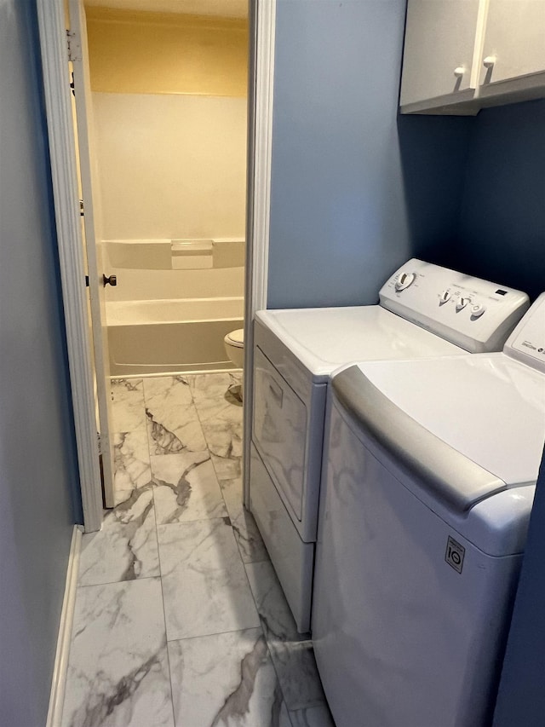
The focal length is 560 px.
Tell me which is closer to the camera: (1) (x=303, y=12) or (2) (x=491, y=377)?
(2) (x=491, y=377)

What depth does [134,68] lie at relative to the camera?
3.87 metres

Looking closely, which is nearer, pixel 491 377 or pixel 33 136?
pixel 491 377

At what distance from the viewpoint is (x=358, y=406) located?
1.19 meters

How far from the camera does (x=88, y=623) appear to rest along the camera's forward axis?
5.83ft

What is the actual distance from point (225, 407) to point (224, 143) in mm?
2064

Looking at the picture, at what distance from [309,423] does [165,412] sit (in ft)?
6.28

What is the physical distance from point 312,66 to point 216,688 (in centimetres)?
195

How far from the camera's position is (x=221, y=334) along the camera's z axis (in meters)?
3.82

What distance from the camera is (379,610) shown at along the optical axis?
1.11 m

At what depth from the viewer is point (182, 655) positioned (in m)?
1.67

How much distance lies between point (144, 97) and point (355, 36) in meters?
2.49

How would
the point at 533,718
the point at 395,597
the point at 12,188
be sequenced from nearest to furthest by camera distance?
the point at 533,718, the point at 395,597, the point at 12,188

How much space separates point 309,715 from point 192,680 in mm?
343

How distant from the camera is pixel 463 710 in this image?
2.85ft

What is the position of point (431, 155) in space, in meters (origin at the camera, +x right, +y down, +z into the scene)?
(0.59, -0.77, 2.08)

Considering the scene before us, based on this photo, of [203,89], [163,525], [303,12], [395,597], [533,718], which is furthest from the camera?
[203,89]

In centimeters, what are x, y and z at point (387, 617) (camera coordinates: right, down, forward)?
(22, 49, 108)

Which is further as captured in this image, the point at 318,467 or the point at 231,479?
the point at 231,479

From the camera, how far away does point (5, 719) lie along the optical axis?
0.96 metres

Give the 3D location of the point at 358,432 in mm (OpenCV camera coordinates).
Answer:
(182, 145, 1184)

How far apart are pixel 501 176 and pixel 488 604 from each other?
1.56m

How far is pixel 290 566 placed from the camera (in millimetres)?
1767
